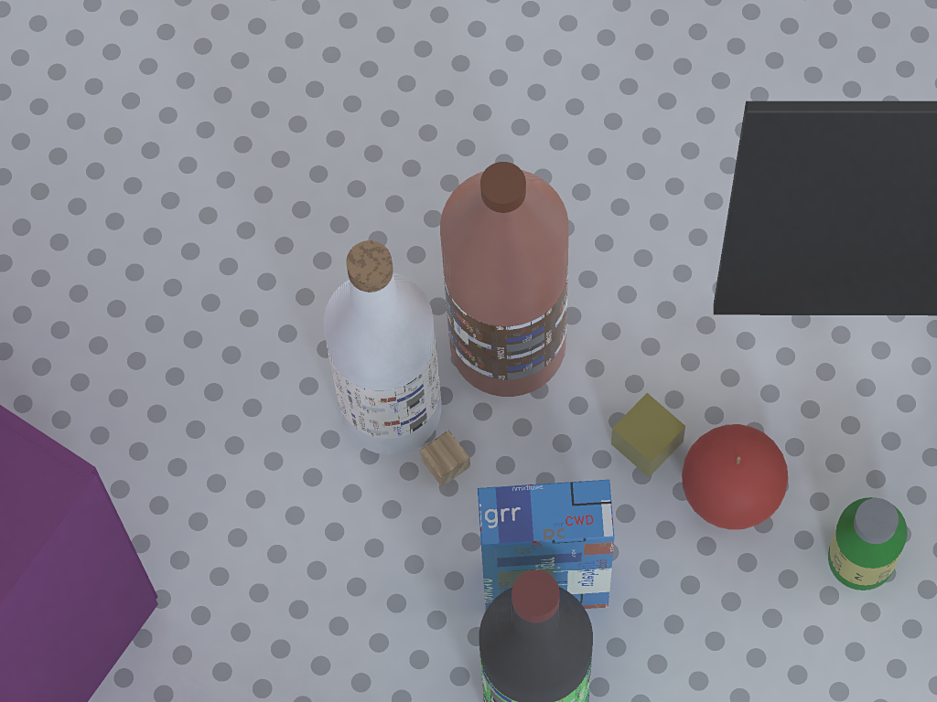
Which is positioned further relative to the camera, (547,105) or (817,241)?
(547,105)

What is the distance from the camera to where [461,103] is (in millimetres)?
2288

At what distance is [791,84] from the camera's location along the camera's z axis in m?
2.287

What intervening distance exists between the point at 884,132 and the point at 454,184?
53.2 cm

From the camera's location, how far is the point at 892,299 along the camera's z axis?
2.081m

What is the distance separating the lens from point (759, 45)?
229.8 cm

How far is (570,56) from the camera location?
229.9 cm

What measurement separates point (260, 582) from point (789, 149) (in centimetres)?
56.7

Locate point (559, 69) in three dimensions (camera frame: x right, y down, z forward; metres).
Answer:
(0.071, -0.220, 2.296)

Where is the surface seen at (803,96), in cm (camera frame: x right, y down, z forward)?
(26.0, -19.8, 228.3)

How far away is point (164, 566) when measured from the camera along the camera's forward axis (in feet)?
7.115

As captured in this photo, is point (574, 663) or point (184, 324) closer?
point (574, 663)

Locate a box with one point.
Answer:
[549,537]

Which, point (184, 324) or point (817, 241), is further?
point (184, 324)

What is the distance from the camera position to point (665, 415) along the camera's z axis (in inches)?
84.99

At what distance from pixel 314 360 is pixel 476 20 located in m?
0.308

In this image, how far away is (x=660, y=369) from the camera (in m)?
2.211

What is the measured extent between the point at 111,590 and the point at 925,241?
23.85 inches
